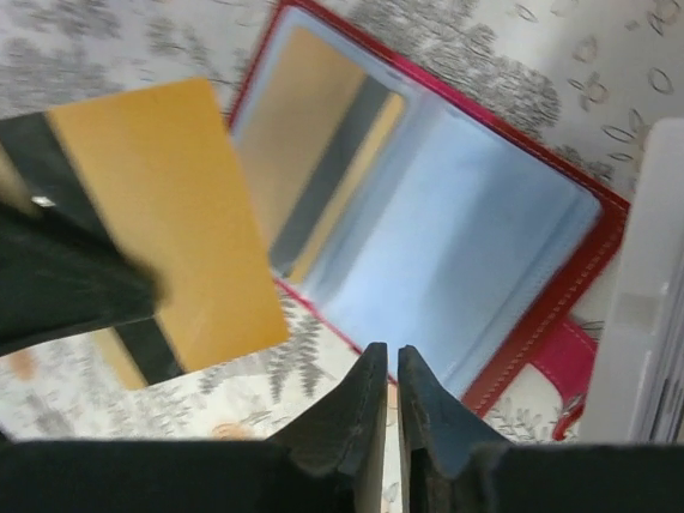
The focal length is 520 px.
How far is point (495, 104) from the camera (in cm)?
17.7
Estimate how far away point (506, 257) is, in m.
0.17
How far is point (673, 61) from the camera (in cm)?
15.3
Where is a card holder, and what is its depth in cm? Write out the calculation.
Location: (429, 222)
Opposite edges: (324, 319), (465, 99)
Apparent span = sqrt((465 - 324)**2 + (319 - 99)**2) = 261 px
True span ~ 9.9 cm
Distance from the camera = focal length * true span / apparent span = 520 * 9.9 / 261 = 19.7 cm
